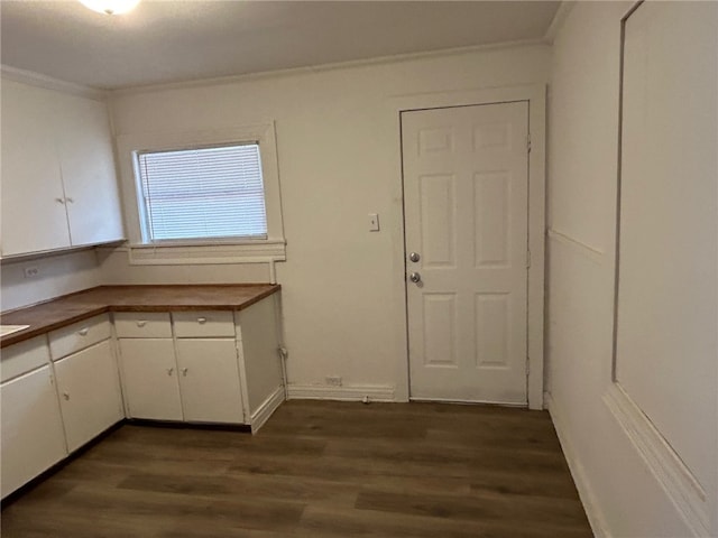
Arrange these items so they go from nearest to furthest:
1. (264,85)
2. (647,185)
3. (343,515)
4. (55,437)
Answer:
(647,185) → (343,515) → (55,437) → (264,85)

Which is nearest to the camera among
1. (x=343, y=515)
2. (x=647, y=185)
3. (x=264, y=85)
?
(x=647, y=185)

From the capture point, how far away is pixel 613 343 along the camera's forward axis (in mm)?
1739

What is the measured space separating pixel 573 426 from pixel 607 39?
1812 mm

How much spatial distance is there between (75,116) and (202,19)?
5.07ft

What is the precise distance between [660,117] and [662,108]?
27 millimetres

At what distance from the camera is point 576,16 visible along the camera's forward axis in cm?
222

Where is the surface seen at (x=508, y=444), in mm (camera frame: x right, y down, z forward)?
(874, 1024, 2758)

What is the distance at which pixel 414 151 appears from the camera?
311cm

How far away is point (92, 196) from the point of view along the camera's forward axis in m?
3.35

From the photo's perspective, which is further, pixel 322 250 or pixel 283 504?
pixel 322 250

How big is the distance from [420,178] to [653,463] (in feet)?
7.10

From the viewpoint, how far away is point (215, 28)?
94.0 inches

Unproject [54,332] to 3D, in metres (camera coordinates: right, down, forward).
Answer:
(-1.73, 0.36, 2.69)

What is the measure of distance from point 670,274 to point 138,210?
3479 millimetres

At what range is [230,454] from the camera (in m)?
2.81

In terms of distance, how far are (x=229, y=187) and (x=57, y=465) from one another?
6.68 ft

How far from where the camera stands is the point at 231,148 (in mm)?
3422

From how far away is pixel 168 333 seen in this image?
10.0ft

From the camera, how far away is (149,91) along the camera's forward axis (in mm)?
3441

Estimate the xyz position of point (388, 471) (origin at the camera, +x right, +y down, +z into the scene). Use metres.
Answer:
(0.16, 1.10, 2.56)

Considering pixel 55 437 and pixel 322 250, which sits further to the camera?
pixel 322 250

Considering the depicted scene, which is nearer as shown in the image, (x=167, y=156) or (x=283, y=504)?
(x=283, y=504)
